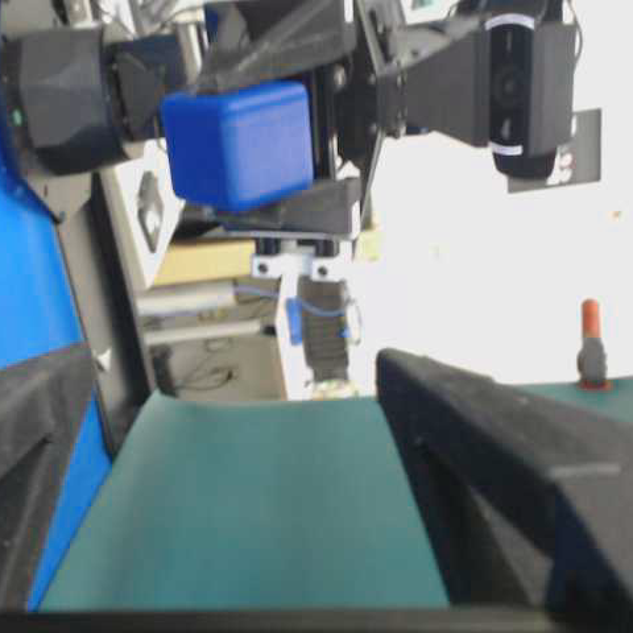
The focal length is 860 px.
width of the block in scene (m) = 0.053
